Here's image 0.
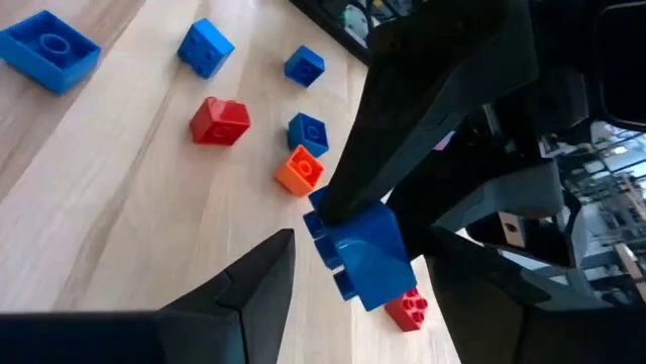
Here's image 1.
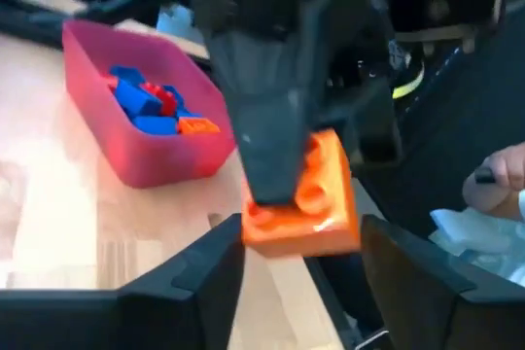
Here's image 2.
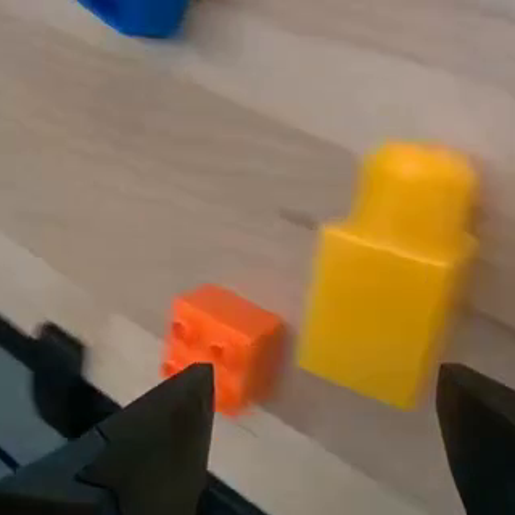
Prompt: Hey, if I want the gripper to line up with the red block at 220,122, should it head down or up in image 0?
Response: up

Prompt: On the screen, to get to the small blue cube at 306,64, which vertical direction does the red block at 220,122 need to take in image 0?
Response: up

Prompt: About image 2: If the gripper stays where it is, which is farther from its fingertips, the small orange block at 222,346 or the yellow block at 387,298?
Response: the small orange block

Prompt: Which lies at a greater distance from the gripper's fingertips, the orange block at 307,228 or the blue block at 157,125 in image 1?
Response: the blue block

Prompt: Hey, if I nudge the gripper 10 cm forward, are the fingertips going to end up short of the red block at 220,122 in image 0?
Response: yes

